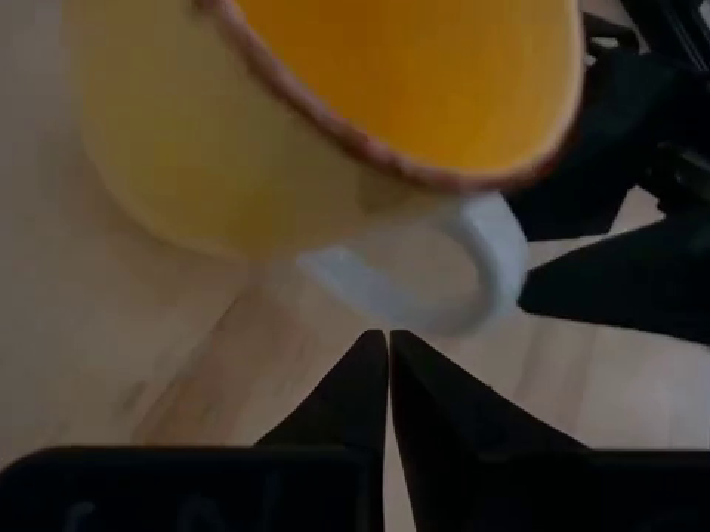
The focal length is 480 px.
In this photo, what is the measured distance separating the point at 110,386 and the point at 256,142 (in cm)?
8.9

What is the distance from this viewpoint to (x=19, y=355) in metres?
0.112

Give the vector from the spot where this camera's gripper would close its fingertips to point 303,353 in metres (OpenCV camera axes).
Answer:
(-0.025, 0.009, 0.048)

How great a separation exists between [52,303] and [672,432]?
0.339 metres

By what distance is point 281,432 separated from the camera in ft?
0.199

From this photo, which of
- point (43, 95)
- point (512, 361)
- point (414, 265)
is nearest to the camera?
point (43, 95)

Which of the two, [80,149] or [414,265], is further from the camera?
[414,265]

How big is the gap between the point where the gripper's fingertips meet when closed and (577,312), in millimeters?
45

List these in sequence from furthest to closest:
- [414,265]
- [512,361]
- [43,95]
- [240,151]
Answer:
[512,361], [414,265], [43,95], [240,151]

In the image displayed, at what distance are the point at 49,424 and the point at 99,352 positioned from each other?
2.0cm

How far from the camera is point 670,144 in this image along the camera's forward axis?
14.7 cm

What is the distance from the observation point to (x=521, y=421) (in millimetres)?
64

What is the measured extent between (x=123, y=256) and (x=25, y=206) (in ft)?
0.085

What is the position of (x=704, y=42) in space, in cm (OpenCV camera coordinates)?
(29.3, -18.7, 40.4)

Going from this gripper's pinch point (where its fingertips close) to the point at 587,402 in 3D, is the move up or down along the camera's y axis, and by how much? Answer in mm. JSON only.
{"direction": "down", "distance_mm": 51}

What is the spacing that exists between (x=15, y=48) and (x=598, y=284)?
158 millimetres

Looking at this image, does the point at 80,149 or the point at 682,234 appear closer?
the point at 682,234

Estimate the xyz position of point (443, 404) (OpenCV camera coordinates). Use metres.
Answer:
(0.013, 0.020, 0.068)

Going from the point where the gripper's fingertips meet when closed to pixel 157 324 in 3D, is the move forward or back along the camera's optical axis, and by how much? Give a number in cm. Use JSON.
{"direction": "forward", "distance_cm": 2.2}

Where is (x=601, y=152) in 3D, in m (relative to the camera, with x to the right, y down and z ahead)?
(0.071, -0.032, 0.138)

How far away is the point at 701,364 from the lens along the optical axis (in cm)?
34.0

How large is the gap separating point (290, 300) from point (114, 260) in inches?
2.14

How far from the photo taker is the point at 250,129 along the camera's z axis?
64 millimetres

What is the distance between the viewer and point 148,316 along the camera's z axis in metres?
0.131

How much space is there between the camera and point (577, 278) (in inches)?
4.28

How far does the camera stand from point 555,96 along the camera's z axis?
0.095m

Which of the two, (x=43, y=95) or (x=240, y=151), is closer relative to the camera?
(x=240, y=151)
